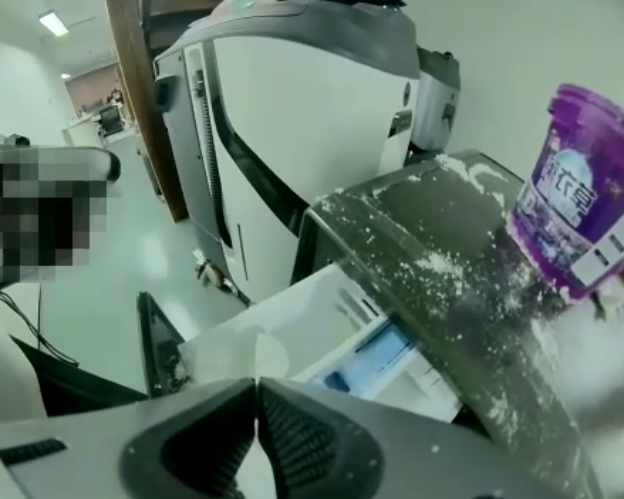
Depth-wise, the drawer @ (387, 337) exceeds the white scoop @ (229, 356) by 4 centimeters.
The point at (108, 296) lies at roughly 94 centimeters from the camera.
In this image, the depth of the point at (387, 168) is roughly 51 centimeters.
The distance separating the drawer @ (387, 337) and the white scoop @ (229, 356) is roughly 13 centimeters.
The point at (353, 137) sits 37 centimeters from the camera.
